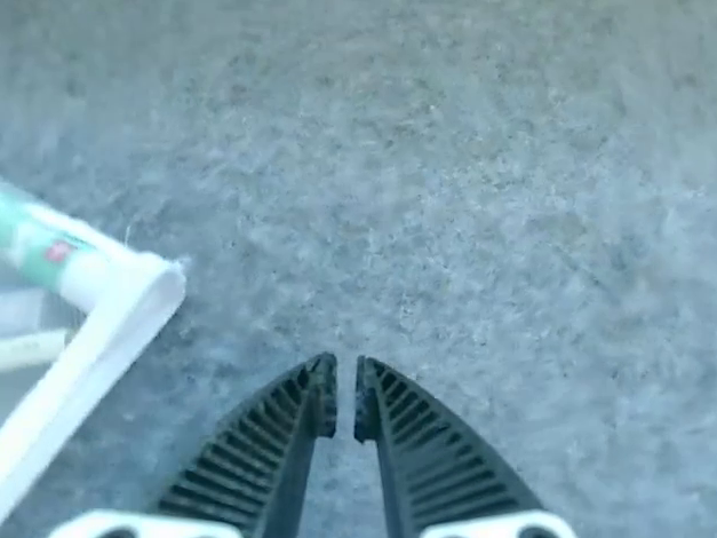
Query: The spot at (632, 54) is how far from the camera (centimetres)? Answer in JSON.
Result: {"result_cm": 24}
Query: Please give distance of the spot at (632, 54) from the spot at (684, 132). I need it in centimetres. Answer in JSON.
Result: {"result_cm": 5}
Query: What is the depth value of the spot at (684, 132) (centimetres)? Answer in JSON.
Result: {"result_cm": 21}
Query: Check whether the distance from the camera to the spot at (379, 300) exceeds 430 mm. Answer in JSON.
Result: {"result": false}
